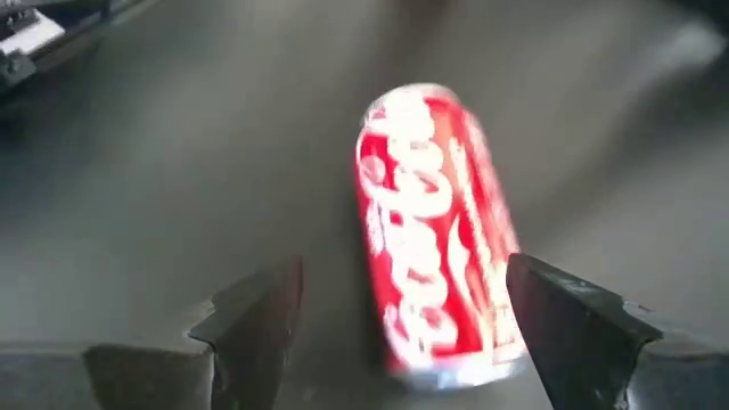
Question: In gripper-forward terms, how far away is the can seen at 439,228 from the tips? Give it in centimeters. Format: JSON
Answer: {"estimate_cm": 3.8}

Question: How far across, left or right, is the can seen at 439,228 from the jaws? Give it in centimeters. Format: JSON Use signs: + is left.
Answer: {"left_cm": -1.7}

